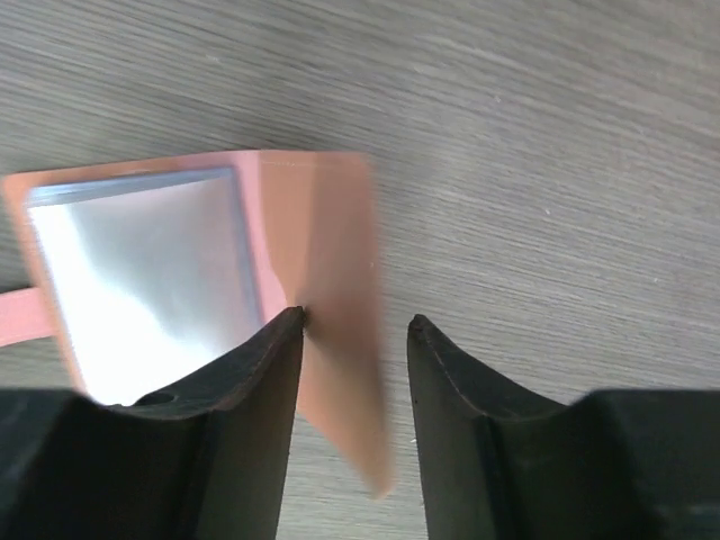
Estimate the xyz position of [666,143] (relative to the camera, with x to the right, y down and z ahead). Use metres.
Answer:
(0.130, -0.054, 0.185)

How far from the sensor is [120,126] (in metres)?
0.15

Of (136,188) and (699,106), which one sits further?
(699,106)

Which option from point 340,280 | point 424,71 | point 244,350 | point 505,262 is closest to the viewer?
point 244,350

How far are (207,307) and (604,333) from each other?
18.5 centimetres

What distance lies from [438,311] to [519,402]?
124 millimetres

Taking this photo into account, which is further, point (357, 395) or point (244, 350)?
point (357, 395)

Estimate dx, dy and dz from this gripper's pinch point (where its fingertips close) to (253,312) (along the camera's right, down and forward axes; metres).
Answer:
(-0.041, -0.001, 0.028)

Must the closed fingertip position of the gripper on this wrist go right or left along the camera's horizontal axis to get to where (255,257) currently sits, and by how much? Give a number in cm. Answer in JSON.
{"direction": "left", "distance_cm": 3.9}

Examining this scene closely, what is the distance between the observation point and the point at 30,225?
0.16 m

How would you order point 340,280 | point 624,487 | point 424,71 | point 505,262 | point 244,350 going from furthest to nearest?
point 505,262 → point 424,71 → point 340,280 → point 244,350 → point 624,487

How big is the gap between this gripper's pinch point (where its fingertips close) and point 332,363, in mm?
16

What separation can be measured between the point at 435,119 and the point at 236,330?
11.4 cm

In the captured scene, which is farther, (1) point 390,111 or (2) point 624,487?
(1) point 390,111

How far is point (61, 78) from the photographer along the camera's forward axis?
14.7cm

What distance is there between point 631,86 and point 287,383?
175mm

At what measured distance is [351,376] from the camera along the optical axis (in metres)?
0.14

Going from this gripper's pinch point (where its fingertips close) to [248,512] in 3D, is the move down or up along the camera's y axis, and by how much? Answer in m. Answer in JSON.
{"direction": "down", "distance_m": 0.025}

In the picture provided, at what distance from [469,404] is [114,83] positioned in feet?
0.51

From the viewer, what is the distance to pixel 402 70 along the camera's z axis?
162 millimetres

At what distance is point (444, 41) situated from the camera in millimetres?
160

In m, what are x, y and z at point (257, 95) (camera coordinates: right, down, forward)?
(-0.038, -0.063, 0.158)

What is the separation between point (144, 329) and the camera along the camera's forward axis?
0.17 meters

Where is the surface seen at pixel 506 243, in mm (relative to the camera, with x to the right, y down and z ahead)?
(63, -11, 191)

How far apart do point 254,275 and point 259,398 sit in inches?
3.79

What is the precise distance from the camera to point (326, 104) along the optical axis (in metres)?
0.16

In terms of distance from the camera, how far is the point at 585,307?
8.18 inches
